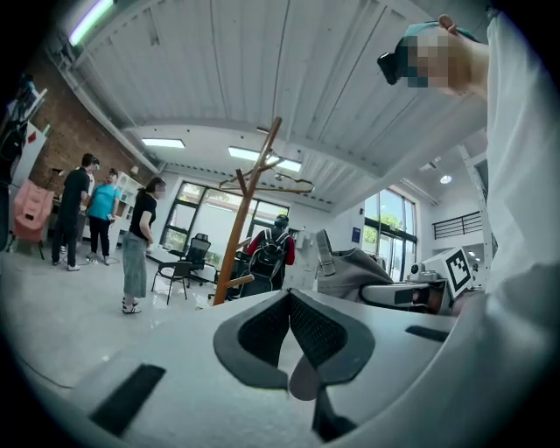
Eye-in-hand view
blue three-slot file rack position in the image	no blue three-slot file rack in view
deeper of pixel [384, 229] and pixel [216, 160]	pixel [384, 229]
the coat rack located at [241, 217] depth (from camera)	0.41 metres
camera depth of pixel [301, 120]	1.59 metres
